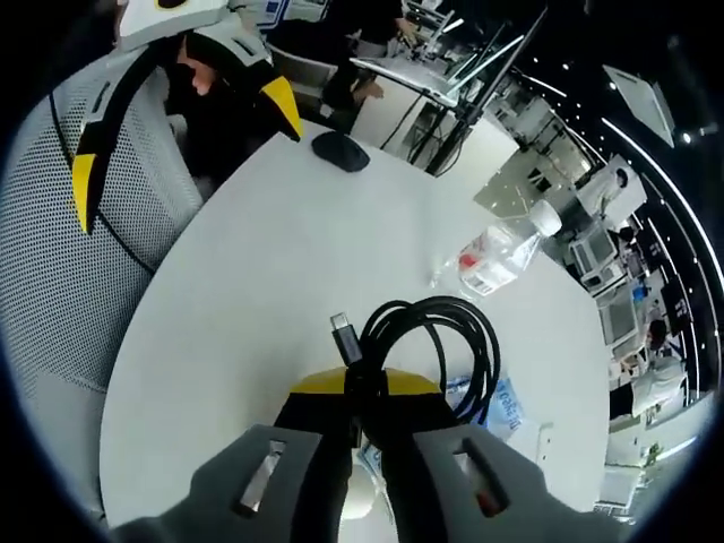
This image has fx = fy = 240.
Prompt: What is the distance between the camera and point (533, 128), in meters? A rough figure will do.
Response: 3.84

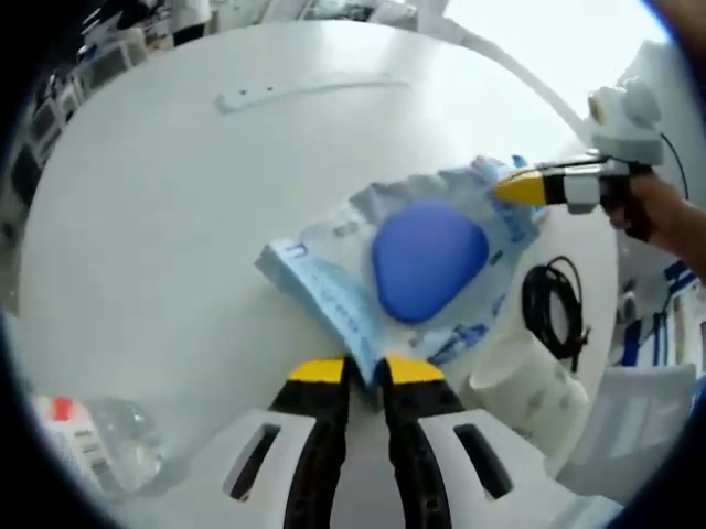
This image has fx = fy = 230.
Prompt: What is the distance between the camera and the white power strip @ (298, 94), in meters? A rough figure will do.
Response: 0.22

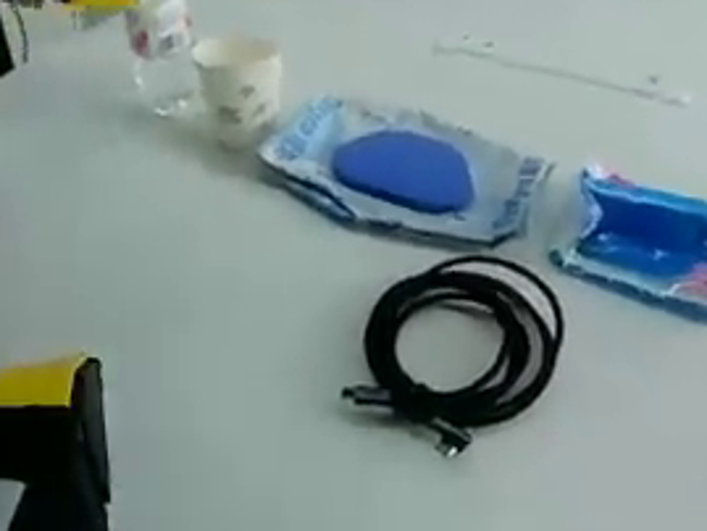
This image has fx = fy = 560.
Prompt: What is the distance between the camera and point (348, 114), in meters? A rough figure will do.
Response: 0.46

